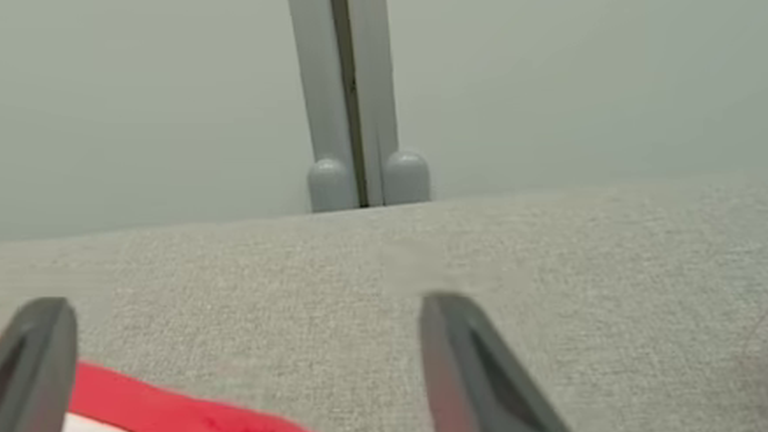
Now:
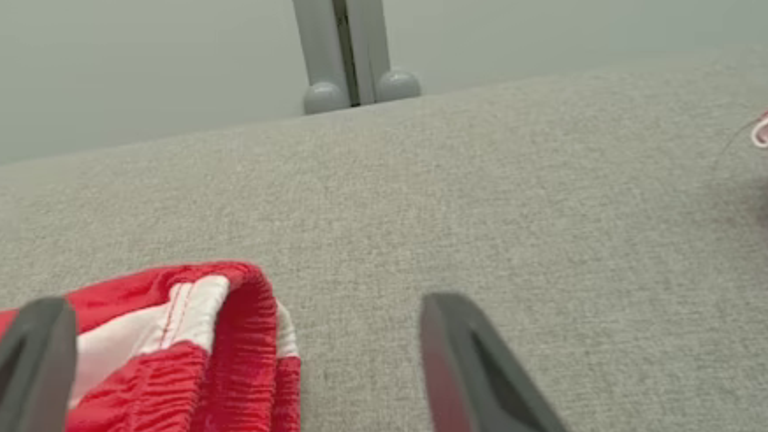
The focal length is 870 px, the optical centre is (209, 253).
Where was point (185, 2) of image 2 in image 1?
[189, 71]
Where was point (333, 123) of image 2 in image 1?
[326, 232]
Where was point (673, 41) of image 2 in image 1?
[695, 138]
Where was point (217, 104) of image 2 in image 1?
[217, 175]
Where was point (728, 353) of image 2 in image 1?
out of view
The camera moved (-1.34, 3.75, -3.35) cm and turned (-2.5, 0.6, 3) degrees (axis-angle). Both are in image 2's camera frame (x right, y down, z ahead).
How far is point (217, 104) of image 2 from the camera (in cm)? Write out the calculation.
Same point in image 1: (217, 175)
Lens distortion: small
Corrected for the turn = (217, 175) rotated by (2.5, -0.6, -3) degrees = (203, 137)
Disparity in y = 137 - 104 = 33 px
Pixels from centre = 137 - 253 = -116 px
Depth = (focal length · move down - pixels from centre · move ahead) / disparity = (870 · 3.75 - (-116) · (-3.35)) / 33 = (3262.5 - 388.6) / 33 = 2873.9 / 33 = 87.1 cm
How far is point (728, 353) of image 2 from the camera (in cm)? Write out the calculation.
Same point in image 1: out of view, so can't triangulate
Depth by eye ≈ 24.3 cm
